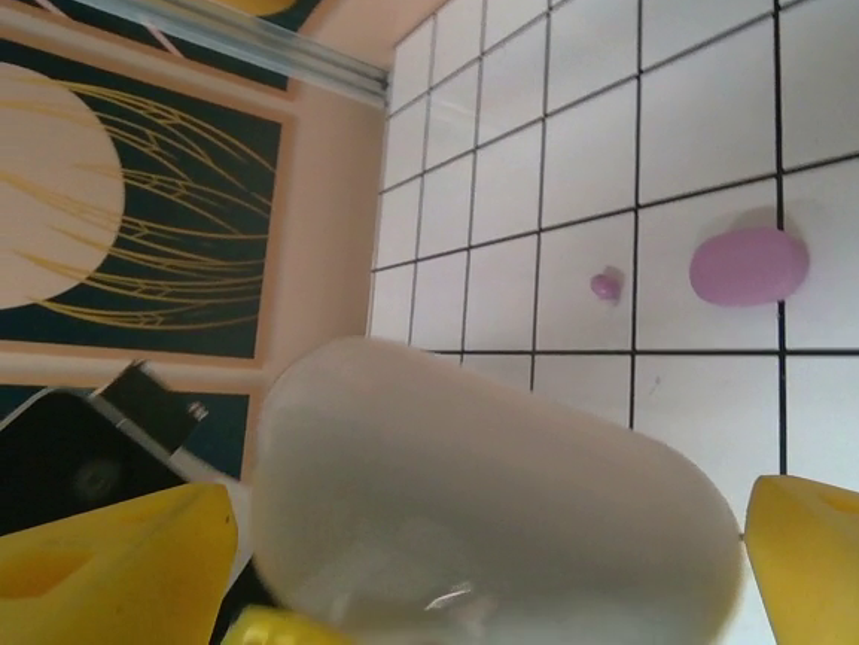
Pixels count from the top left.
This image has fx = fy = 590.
[request] is the robot hand on the right or left of the tile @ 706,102 in this shot?
[reply] Left.
[request] From the camera's view, is the pale purple case @ 749,265 positioned to the right of the gripper? Yes or no?
[reply] Yes.
[request] If the tile were slid to the pale purple case @ 749,265, which way would it move in the image, down or up?
[reply] Down.
